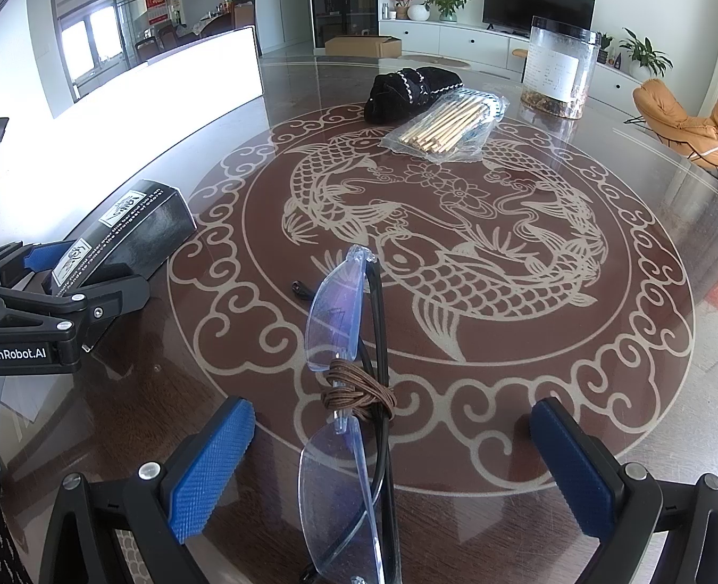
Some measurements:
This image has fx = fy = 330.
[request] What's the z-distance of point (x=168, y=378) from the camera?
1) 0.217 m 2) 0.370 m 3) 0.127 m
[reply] 3
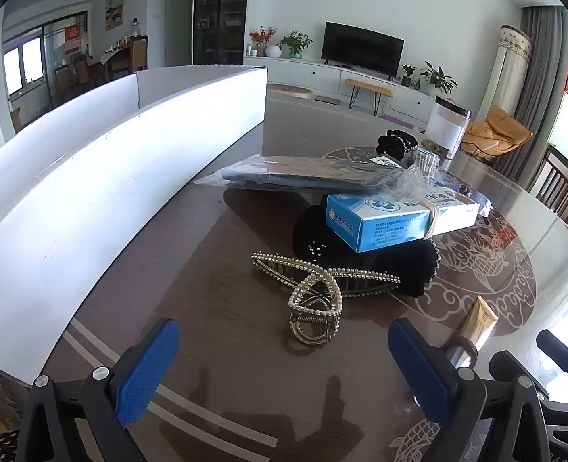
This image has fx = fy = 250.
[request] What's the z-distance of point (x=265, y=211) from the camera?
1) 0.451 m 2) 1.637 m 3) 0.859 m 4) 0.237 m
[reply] 4
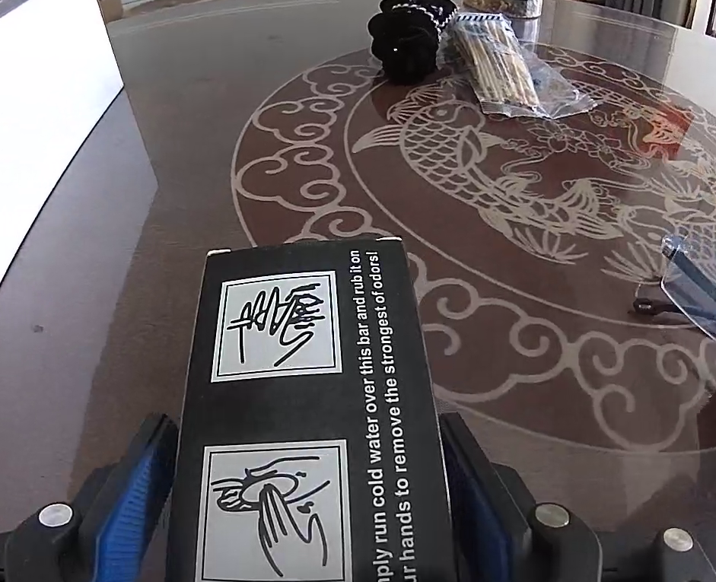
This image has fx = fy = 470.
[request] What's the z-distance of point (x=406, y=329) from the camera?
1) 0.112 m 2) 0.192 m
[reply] 1
